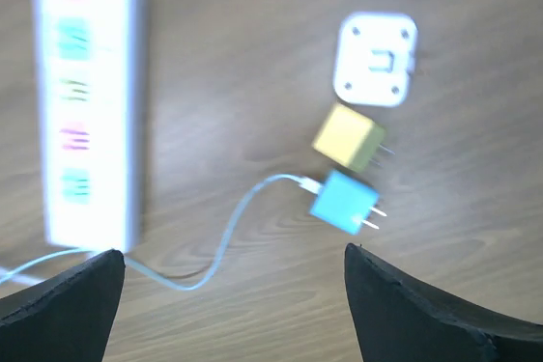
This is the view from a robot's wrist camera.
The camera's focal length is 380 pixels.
**Question:** If objects in the photo were listed from top to bottom, which of the cyan plug at (346, 204) or the yellow plug at (350, 137) would come earlier?
A) the yellow plug B) the cyan plug
**Answer:** A

**Question:** Reading the photo right to left like a line of Arabic text, do you come to the white plug at (377, 59) before or after the photo's centre?
A) before B) after
**Answer:** A

